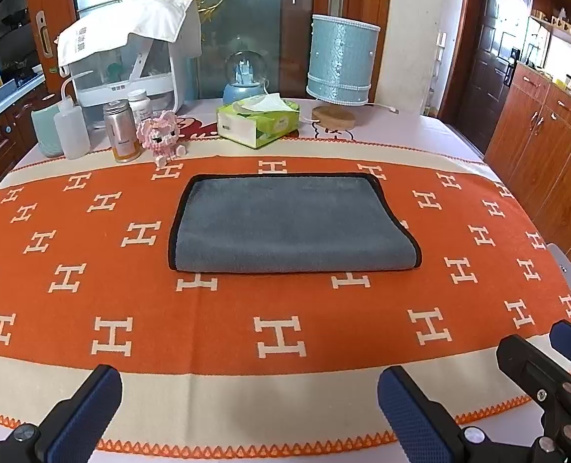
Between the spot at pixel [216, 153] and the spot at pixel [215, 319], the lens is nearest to the spot at pixel [215, 319].
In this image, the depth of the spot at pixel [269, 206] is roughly 16.2 inches.
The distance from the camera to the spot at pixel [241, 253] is 13.0 inches.
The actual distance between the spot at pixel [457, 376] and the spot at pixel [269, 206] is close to 12.4 inches.
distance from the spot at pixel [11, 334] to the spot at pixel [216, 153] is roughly 17.1 inches
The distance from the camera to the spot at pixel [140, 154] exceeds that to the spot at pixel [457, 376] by 9.9 inches.
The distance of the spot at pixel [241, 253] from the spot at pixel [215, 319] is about 3.1 inches.
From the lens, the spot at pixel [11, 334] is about 9.5 inches away.
